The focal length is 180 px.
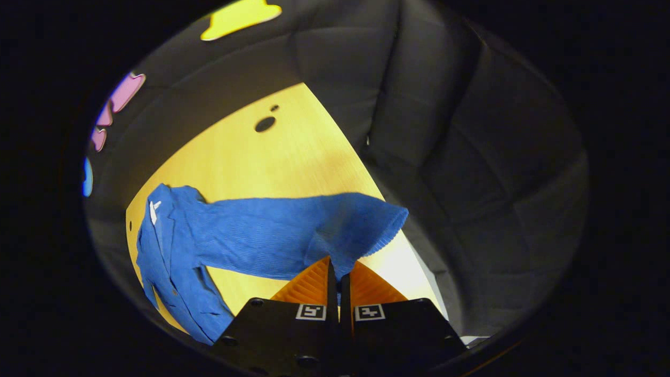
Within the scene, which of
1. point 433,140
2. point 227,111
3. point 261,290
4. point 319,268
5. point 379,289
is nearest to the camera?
point 379,289

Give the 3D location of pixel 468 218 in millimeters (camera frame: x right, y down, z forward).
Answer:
(510, 128, 496)

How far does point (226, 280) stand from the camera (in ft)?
0.673

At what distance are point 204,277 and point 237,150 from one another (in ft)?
1.013

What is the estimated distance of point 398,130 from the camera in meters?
0.616

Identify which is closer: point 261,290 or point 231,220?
point 261,290

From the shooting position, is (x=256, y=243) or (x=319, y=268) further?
(x=256, y=243)

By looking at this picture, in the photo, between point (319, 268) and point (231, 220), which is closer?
point (319, 268)

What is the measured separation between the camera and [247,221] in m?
0.246

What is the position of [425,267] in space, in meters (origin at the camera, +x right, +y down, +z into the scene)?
(0.472, 0.468, 0.711)

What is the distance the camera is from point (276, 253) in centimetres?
22.1

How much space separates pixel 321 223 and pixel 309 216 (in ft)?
0.069

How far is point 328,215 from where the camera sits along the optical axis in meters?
0.235

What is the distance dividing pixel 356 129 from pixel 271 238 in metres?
0.673

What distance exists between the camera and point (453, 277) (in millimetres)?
579

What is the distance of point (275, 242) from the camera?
0.751 ft

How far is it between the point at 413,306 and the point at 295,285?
7.4 centimetres

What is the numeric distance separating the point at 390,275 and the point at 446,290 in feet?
2.567

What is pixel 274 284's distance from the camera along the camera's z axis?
201 mm

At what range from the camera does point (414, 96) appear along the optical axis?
43.6cm

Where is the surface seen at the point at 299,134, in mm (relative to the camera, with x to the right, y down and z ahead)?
(-70, -121, 315)

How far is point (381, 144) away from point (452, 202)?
1.427 ft

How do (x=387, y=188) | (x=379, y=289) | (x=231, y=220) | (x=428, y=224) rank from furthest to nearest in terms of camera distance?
(x=387, y=188) → (x=428, y=224) → (x=231, y=220) → (x=379, y=289)
